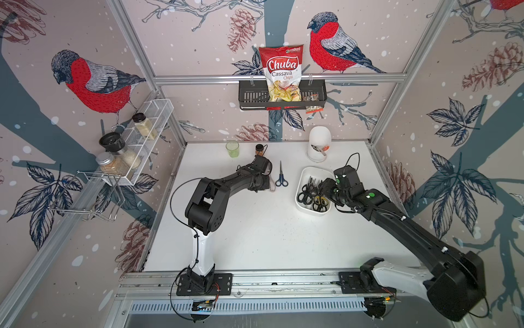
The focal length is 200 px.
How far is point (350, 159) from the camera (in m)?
0.61
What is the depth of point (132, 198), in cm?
83.7
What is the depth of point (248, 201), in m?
0.97
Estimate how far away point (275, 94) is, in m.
0.89
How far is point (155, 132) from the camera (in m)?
0.80
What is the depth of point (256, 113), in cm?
114.8
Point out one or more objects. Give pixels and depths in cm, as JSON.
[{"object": "blue handled scissors", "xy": [281, 181], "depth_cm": 104.0}, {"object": "spice jar black lid", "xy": [142, 123], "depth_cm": 73.9}, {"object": "green plastic cup", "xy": [233, 147], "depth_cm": 113.4}, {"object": "white wire spice shelf", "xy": [148, 122], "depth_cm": 75.9}, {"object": "small snack packet", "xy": [308, 109], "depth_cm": 90.9}, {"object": "spice jar silver lid", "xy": [121, 169], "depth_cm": 63.5}]
